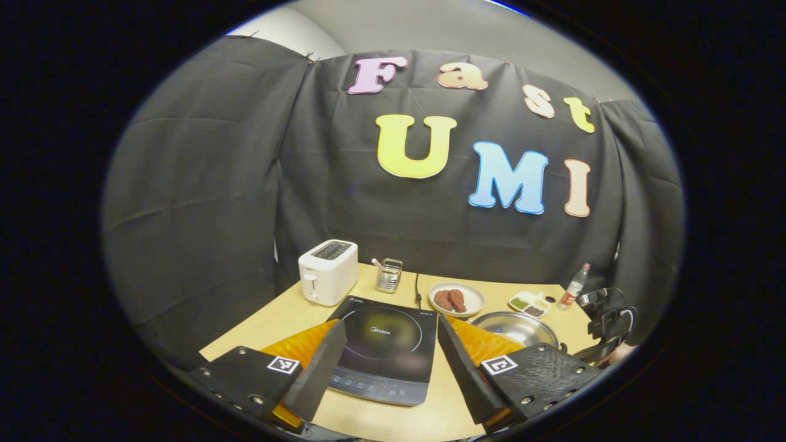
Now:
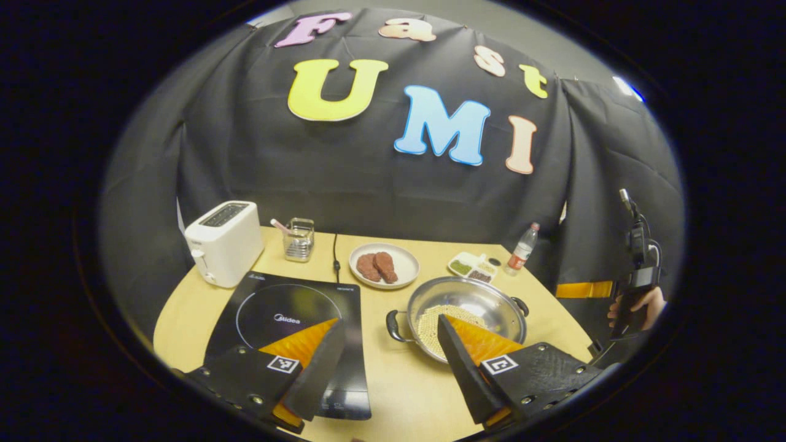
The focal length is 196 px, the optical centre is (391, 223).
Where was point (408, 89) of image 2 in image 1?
[476, 146]
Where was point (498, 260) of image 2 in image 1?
[554, 298]
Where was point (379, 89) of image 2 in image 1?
[452, 146]
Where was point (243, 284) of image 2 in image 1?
[343, 304]
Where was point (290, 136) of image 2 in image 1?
[380, 188]
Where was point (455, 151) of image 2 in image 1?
[520, 203]
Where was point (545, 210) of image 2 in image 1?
[601, 249]
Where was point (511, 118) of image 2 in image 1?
[566, 162]
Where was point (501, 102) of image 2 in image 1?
[556, 147]
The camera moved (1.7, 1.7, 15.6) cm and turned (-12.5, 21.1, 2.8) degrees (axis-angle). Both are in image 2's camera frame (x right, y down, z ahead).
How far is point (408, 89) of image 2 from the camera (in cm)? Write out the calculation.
Match in image 1: (476, 146)
Lens distortion: too large to triangulate
Depth by eye ≈ 56.4 cm
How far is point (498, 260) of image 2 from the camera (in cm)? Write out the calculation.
Match in image 1: (554, 298)
Lens distortion: too large to triangulate
Depth by eye ≈ 76.4 cm
